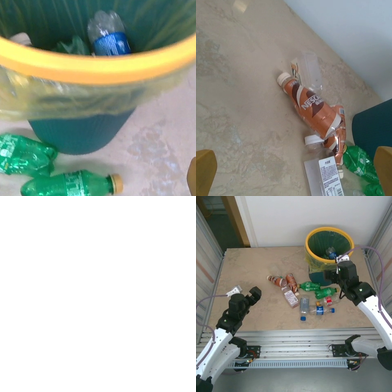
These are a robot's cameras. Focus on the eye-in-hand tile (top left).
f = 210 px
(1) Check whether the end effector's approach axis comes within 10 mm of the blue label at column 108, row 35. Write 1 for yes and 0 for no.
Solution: 0
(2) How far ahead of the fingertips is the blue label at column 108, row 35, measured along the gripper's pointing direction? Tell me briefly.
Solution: 255 mm in the pointing direction.
